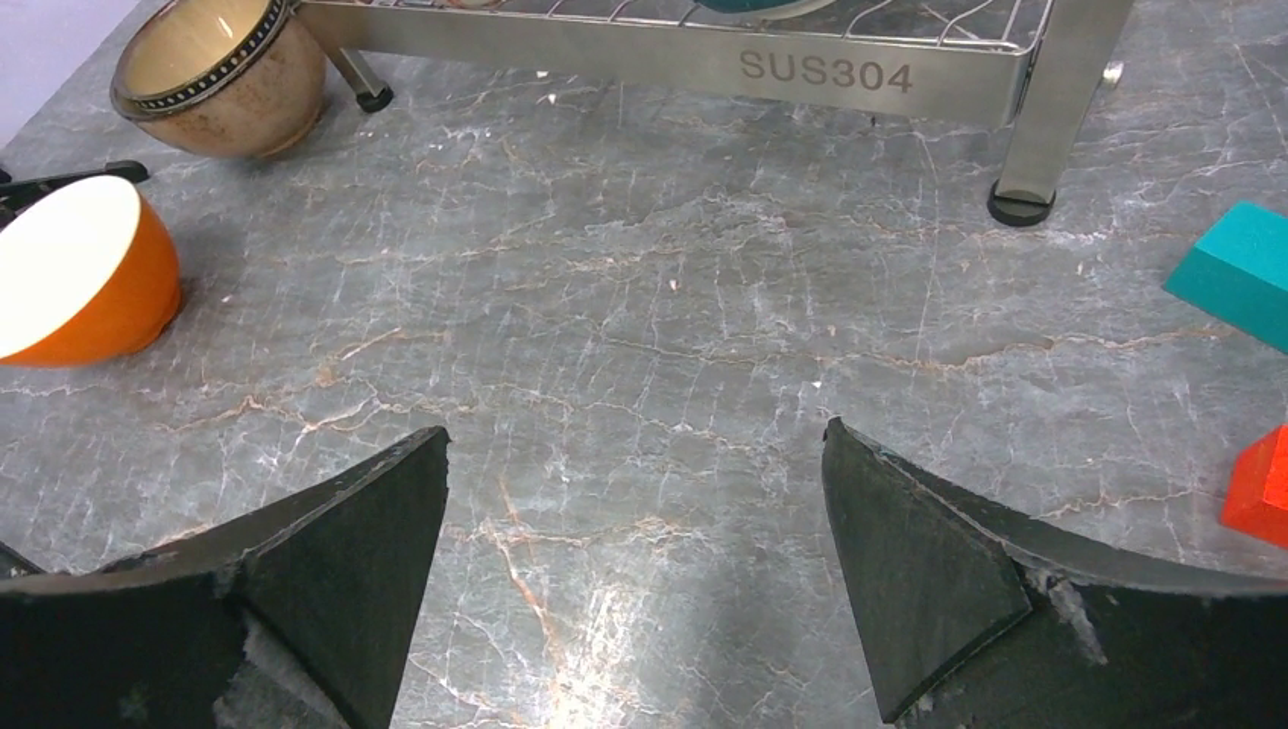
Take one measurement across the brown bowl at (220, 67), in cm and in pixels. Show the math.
Actual size ≈ 12.1 cm
Edge pixels: (113, 78), (324, 78)
Apparent size = 324 − 113 = 211 px
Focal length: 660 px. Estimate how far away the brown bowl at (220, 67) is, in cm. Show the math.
Distance from the camera = focal length × actual size / apparent size = 660 × 12.1 / 211 = 37.8 cm
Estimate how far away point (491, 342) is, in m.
0.307
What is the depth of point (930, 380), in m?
0.241
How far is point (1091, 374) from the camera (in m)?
0.226
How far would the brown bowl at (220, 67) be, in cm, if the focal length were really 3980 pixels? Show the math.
Distance from the camera = focal length × actual size / apparent size = 3980 × 12.1 / 211 = 228.2 cm
